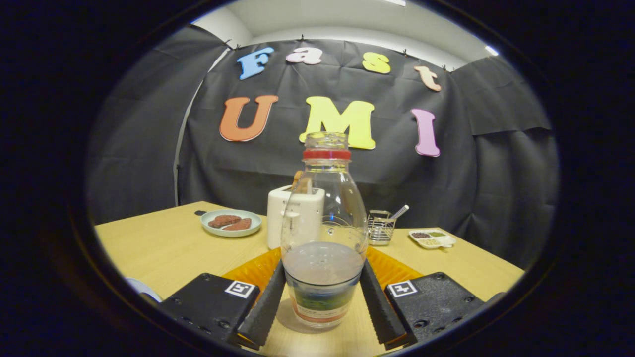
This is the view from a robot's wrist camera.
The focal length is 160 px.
* **nearer to lens (the surface at (345, 162) / the surface at (408, 92)):** The surface at (345, 162)
* **further back: the surface at (315, 158) or the surface at (325, 81):** The surface at (325, 81)
* **direct distance the surface at (325, 81)–the surface at (345, 162):** 846 millimetres
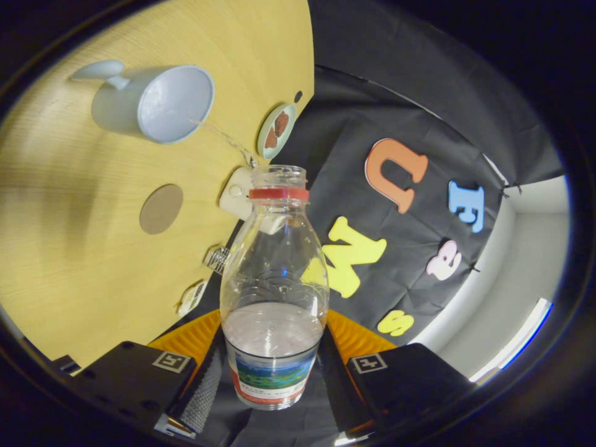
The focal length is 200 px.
* **nearer to lens (the round coaster at (161, 208) / the surface at (324, 281)):** The surface at (324, 281)
* **direct distance the white cup at (152, 102)–the round coaster at (161, 208):** 292 millimetres
